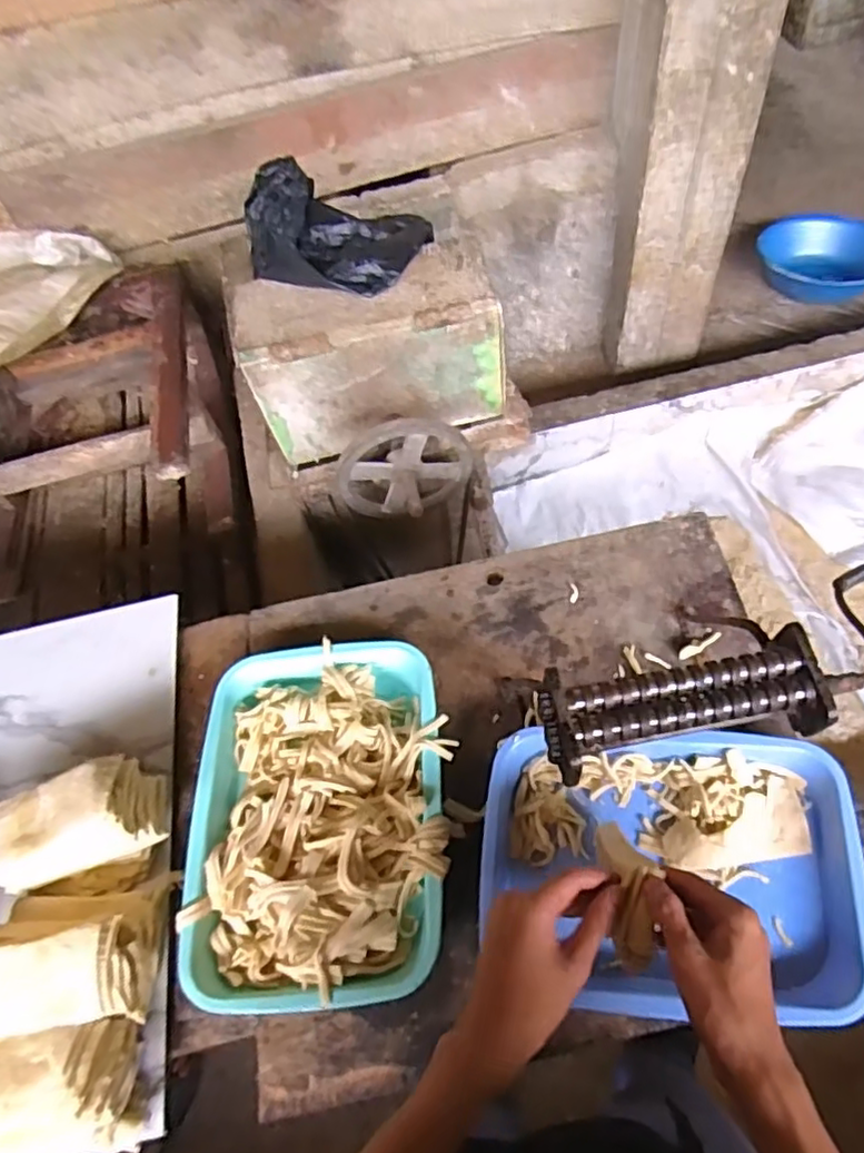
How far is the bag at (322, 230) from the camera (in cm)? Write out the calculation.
Edges: (243, 204), (400, 276)
Physical size ≈ 22.9 cm
Size in pixels = √((400 - 243)² + (276 - 204)²) = 173 px
Focal length ≈ 700 px
Distance = focal length · physical size / size in pixels = 700 · 22.9 / 173 = 92.7 cm
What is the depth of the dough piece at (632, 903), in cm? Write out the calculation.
Edges: (614, 824), (640, 969)
Physical size ≈ 11.1 cm
Size in pixels = √((640 - 614)² + (969 - 824)²) = 147 px
Distance = focal length · physical size / size in pixels = 700 · 11.1 / 147 = 52.9 cm
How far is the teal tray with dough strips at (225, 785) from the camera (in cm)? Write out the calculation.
Edges: (306, 647), (306, 1013)
Physical size ≈ 33.2 cm
Size in pixels = 1013 - 647 = 366 px
Distance = focal length · physical size / size in pixels = 700 · 33.2 / 366 = 63.5 cm
